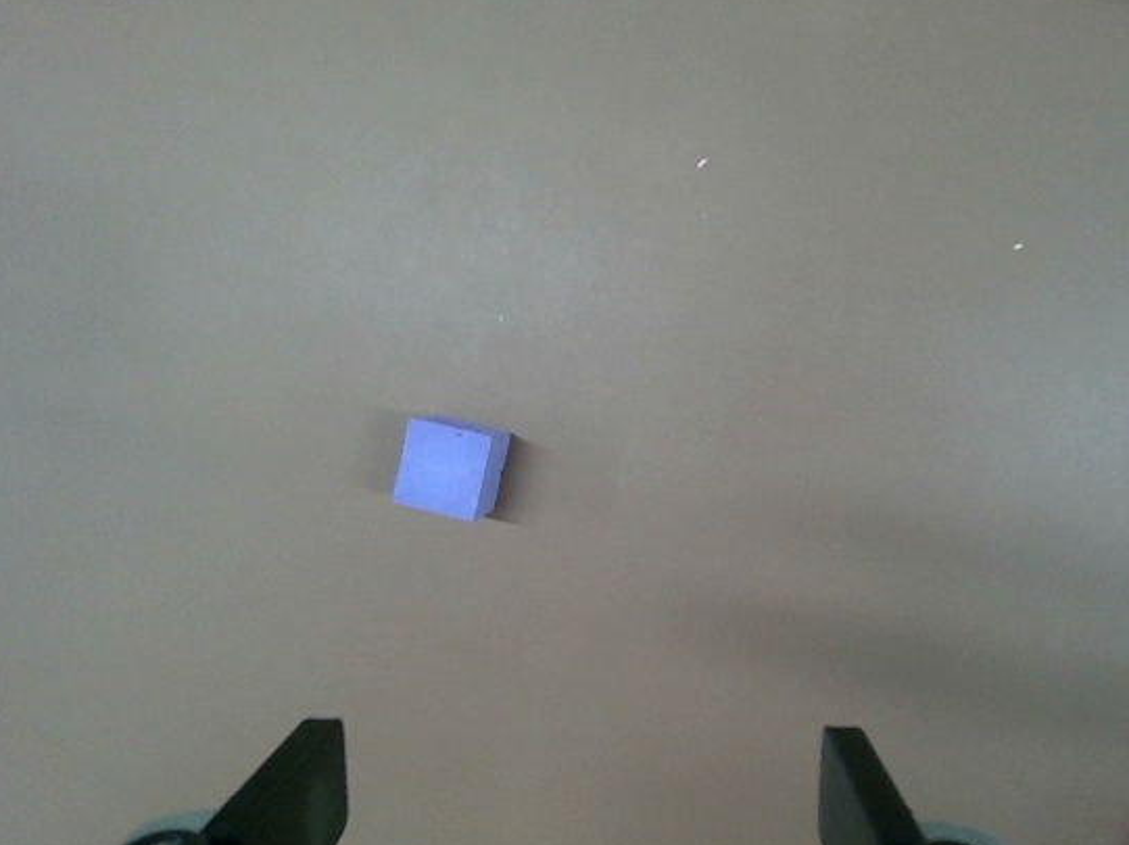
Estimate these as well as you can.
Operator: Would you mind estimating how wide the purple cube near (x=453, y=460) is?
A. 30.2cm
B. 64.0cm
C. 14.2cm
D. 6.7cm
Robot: D.
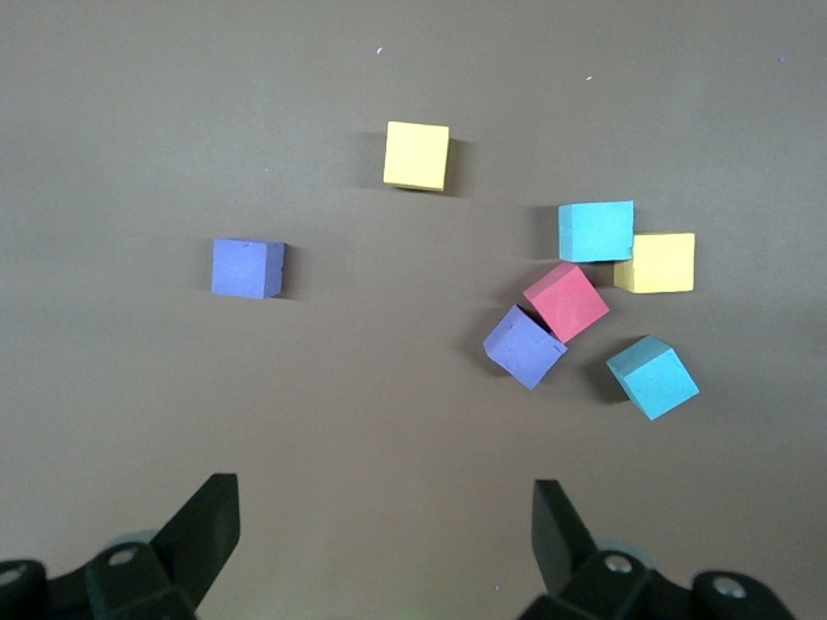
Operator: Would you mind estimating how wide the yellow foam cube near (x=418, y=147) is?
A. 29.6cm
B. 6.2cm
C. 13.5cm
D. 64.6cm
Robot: B.
